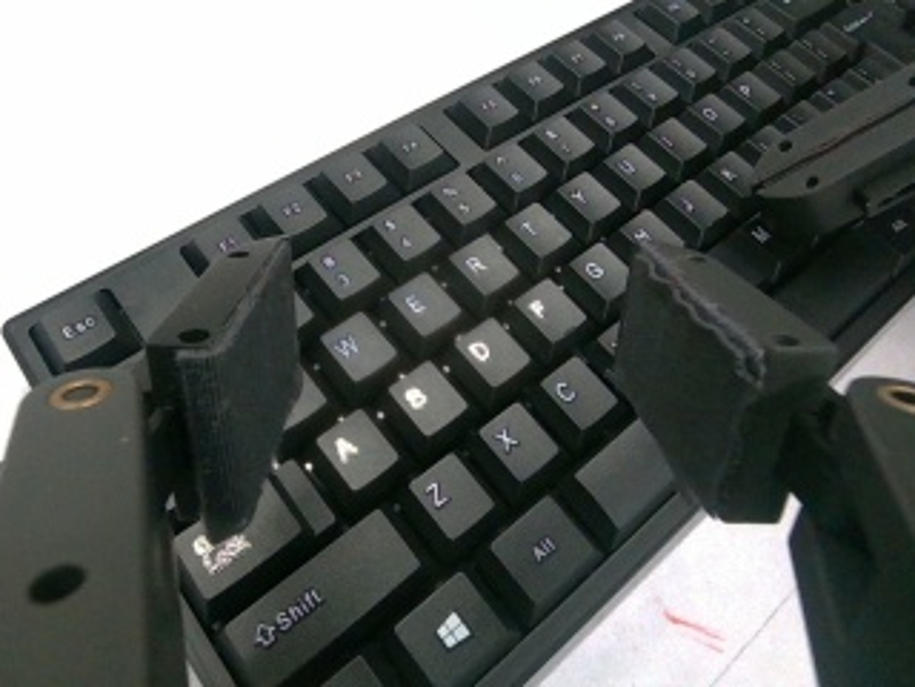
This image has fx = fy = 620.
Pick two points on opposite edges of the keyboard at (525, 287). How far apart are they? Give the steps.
Actual size ≈ 13.3 cm
Edges: (429, 103), (662, 550)
Size in the image = √((662 − 429)² + (550 − 103)²) = 504 px
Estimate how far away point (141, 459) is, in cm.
6.5
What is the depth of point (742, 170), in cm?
17.4
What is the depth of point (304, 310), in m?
0.142
